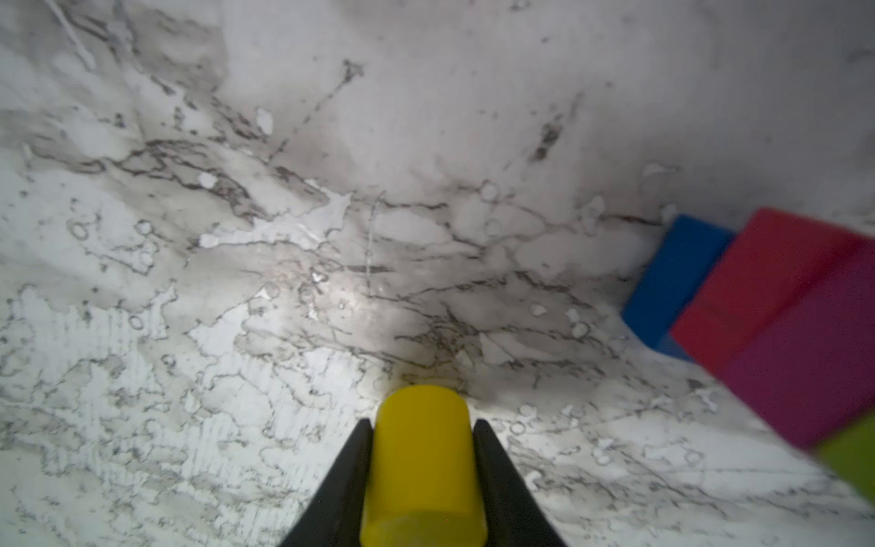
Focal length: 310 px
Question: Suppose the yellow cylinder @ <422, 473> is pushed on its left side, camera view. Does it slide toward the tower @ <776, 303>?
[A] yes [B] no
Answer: [A]

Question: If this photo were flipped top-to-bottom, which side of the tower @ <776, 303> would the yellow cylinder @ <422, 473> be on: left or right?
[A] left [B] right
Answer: [A]

